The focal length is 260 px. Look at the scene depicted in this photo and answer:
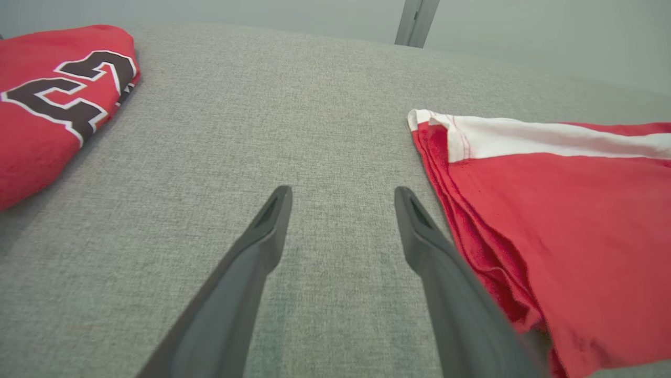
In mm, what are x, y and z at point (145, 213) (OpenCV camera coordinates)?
(-100, 17, 134)

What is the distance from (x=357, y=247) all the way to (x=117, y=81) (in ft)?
0.682

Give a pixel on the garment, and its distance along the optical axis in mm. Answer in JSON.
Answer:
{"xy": [576, 219], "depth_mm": 151}

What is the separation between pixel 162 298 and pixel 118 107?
150 mm

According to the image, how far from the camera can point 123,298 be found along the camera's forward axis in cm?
10.9

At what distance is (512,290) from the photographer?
0.120m

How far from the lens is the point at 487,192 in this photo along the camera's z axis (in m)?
0.162

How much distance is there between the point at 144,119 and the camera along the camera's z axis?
17.7 centimetres

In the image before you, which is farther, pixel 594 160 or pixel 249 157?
pixel 594 160

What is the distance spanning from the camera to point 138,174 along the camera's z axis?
148 millimetres

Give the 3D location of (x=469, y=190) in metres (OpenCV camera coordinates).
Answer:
(0.086, 0.006, 0.162)

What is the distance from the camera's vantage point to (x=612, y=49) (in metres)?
0.629

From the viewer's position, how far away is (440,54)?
33.1 cm

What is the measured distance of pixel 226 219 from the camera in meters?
0.136

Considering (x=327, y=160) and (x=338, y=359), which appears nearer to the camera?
(x=338, y=359)

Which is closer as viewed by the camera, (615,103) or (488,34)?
(615,103)

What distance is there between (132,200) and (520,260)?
0.210m

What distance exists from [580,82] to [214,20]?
0.691 metres
